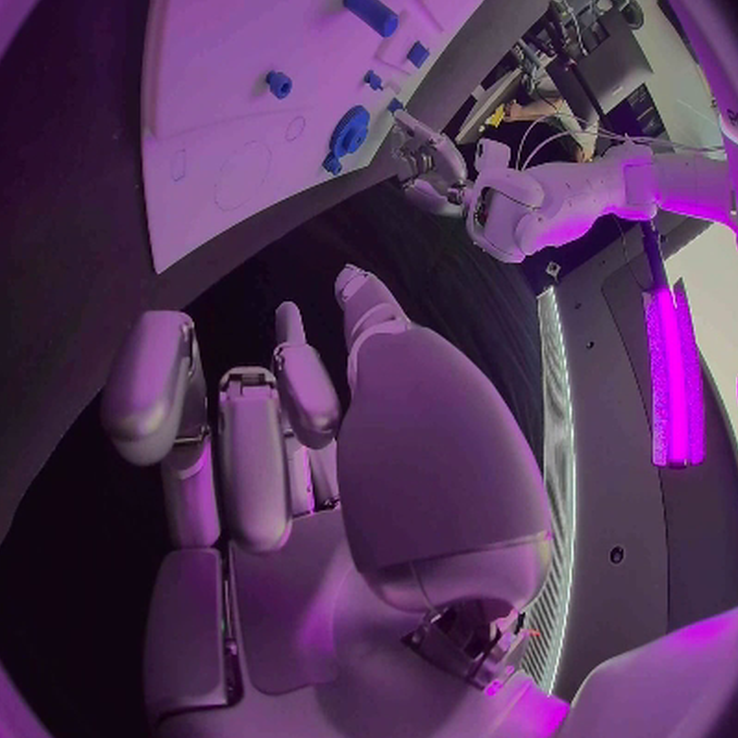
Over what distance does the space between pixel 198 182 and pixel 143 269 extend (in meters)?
0.08

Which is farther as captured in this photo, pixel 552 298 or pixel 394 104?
pixel 552 298

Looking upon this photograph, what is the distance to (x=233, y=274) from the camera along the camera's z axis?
321 mm

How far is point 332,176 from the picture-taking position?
329mm

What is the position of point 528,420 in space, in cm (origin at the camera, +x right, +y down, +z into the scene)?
(121.4, 32.0, 166.8)

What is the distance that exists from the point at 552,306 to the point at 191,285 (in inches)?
129.34

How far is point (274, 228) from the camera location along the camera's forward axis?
323mm

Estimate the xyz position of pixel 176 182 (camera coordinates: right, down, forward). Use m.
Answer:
(-0.134, -0.105, 0.122)

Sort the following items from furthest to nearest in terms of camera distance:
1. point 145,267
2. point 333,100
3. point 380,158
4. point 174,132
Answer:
point 380,158 → point 333,100 → point 145,267 → point 174,132

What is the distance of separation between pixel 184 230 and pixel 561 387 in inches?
105.19

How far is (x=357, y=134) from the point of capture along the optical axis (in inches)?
10.05

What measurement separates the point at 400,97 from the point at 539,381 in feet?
7.65

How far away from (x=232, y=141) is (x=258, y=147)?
0.109 feet

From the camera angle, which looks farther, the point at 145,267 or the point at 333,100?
the point at 333,100

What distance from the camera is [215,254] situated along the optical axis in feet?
0.79

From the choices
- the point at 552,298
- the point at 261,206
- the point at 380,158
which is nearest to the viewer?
the point at 261,206

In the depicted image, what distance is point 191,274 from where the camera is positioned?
22.4 cm

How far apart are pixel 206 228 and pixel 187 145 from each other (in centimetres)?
8.8

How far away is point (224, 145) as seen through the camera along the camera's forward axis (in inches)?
5.38

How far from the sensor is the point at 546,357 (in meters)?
2.20

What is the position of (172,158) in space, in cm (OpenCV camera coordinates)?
(-12.4, -10.8, 10.5)

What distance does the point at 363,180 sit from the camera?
1.576 ft
